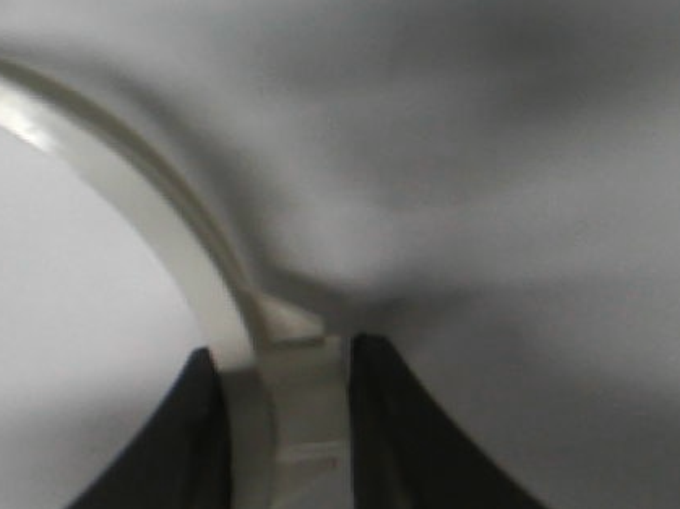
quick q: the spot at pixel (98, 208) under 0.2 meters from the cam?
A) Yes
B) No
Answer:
A
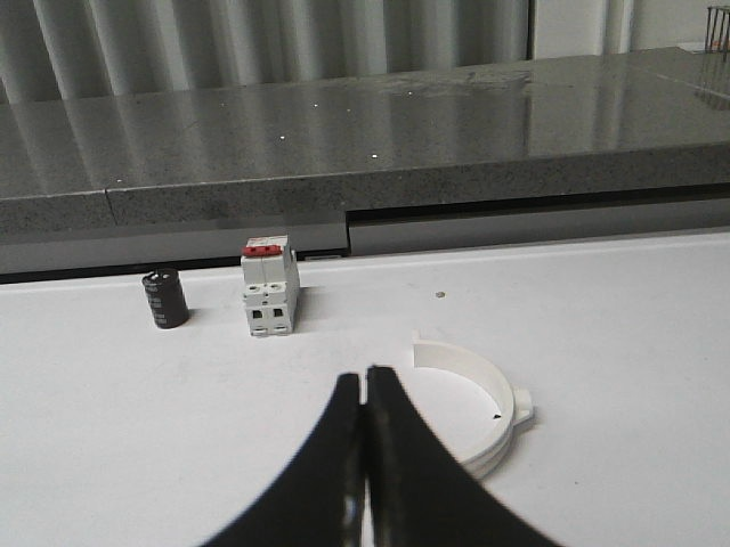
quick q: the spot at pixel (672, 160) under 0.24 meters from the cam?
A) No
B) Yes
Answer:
A
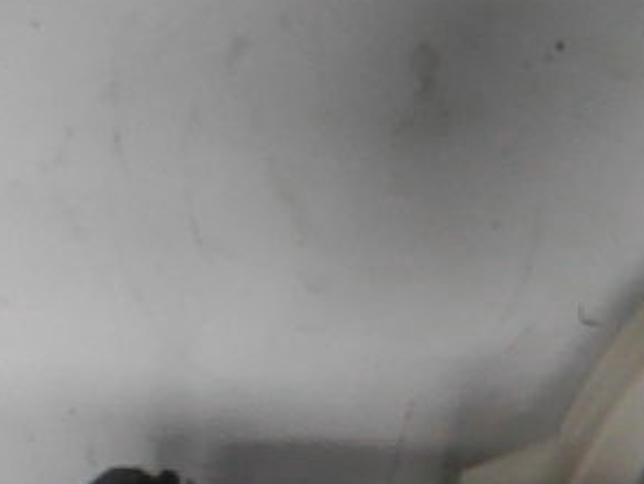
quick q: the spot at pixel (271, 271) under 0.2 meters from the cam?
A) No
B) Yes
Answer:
B
